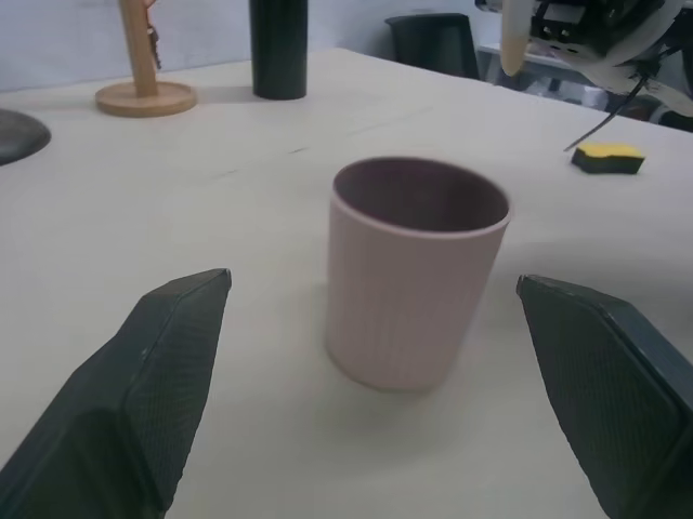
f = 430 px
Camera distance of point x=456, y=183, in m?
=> Approximately 0.209 m.
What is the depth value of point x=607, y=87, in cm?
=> Approximately 26.4 cm.
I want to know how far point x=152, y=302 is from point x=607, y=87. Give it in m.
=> Approximately 0.299 m.
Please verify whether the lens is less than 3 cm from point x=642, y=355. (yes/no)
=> No.
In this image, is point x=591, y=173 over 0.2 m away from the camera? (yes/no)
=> Yes.
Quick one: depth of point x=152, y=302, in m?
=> Approximately 0.074 m.
